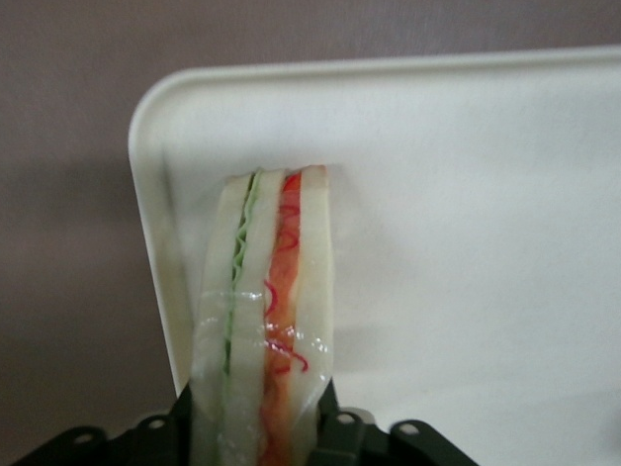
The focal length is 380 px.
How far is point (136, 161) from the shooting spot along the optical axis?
0.591 feet

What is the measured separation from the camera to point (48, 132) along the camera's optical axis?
0.181 meters

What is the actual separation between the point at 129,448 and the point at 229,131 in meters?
0.133

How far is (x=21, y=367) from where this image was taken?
0.694ft

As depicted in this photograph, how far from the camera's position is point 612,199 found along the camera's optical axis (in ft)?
0.629

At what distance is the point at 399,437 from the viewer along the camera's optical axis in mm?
101

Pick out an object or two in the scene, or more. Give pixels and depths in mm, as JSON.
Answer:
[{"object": "tray", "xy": [469, 244], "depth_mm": 197}, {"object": "sandwich", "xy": [268, 294], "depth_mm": 127}]

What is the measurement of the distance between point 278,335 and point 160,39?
141 millimetres

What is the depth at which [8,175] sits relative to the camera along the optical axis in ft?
0.608

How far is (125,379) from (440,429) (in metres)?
0.186

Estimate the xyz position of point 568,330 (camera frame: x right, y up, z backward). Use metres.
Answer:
(0.144, -0.055, -0.210)

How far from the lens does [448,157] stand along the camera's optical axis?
0.609 ft

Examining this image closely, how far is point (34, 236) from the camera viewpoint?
193 millimetres

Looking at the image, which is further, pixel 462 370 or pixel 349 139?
pixel 462 370

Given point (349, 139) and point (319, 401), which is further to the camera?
point (349, 139)

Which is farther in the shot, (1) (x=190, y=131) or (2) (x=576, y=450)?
(2) (x=576, y=450)

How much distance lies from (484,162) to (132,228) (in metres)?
0.177

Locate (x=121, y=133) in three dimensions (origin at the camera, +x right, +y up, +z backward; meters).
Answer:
(-0.089, 0.047, -0.181)
